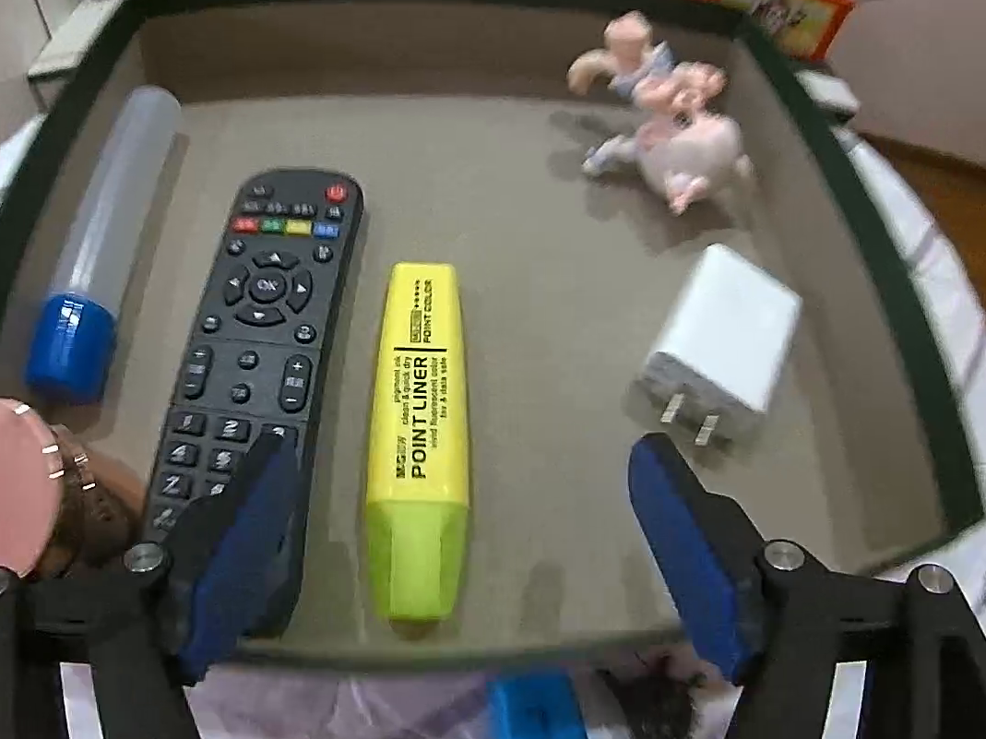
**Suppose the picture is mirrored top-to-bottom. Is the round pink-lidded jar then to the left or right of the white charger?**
left

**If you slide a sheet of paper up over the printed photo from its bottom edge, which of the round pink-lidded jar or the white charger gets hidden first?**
the round pink-lidded jar

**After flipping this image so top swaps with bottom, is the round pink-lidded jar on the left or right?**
left

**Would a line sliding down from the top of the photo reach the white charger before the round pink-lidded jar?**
yes

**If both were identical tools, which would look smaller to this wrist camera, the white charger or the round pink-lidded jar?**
the white charger

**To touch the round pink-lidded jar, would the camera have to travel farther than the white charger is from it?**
no

